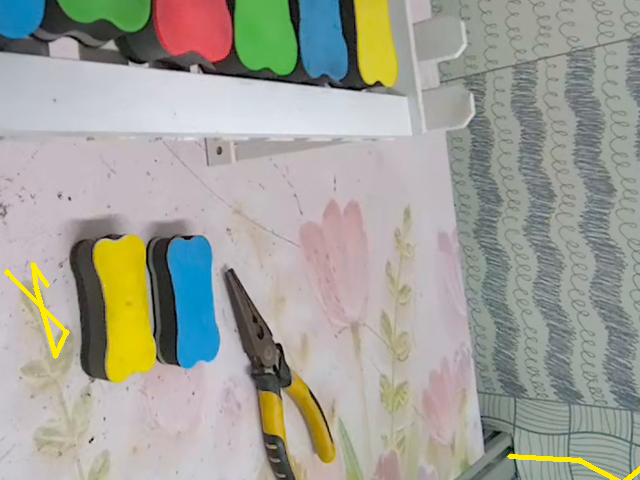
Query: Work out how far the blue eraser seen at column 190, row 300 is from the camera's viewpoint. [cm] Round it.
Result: 39
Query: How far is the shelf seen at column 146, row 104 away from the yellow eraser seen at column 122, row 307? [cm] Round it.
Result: 17
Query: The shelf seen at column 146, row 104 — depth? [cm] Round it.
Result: 20
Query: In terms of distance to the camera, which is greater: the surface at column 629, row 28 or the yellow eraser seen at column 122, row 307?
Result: surface at column 629, row 28
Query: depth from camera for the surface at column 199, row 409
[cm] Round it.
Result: 42
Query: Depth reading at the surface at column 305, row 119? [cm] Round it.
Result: 28
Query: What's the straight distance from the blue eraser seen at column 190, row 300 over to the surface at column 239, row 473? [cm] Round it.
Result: 13
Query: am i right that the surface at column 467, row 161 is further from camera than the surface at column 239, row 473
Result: yes
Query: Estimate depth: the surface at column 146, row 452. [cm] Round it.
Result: 38
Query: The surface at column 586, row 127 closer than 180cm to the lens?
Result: yes
